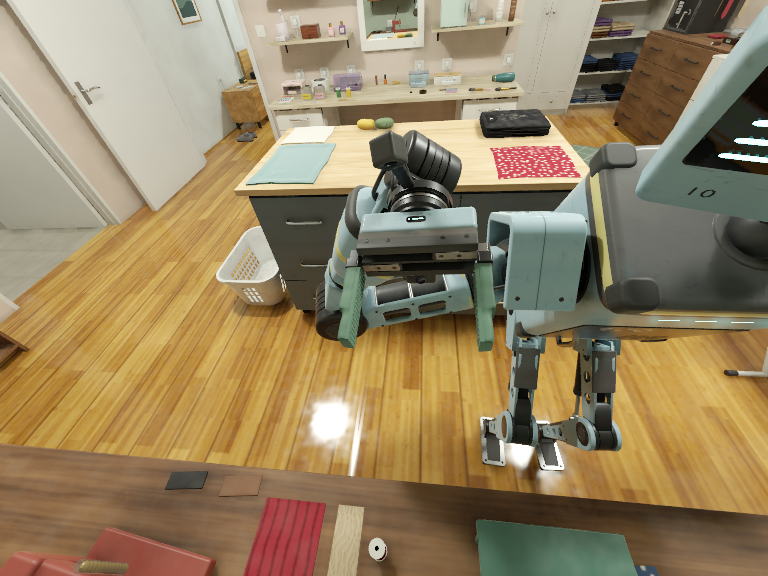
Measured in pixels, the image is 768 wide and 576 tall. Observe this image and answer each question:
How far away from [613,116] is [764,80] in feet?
15.156

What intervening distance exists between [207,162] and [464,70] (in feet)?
10.325

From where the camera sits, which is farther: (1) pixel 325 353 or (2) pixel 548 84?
(2) pixel 548 84

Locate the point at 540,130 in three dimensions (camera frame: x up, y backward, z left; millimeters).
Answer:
(729, -1417, -724)

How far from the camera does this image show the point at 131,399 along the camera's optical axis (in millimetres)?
1617

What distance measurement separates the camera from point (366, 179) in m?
1.267

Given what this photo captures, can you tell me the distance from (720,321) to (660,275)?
0.166 meters

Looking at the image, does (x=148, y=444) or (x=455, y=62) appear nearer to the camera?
(x=148, y=444)

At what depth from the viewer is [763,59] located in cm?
20.0

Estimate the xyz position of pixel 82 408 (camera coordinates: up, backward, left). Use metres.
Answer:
(-0.630, -1.602, 1.577)

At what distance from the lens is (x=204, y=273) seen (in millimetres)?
2305

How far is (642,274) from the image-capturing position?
0.396 meters

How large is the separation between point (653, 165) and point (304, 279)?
4.998ft

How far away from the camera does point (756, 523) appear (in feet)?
1.719

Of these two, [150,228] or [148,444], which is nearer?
[148,444]

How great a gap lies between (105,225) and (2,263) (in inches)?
30.52

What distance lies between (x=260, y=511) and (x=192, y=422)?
3.863 feet

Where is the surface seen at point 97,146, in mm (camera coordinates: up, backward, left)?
(1245, -2695, 2521)

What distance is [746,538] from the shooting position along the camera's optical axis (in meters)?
0.512

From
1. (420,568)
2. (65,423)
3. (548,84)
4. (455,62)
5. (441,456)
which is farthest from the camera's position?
(548,84)

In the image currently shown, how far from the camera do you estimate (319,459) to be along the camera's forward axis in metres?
1.345

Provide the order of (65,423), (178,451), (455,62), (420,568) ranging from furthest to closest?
(455,62) > (65,423) > (178,451) > (420,568)

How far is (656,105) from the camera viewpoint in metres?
2.962
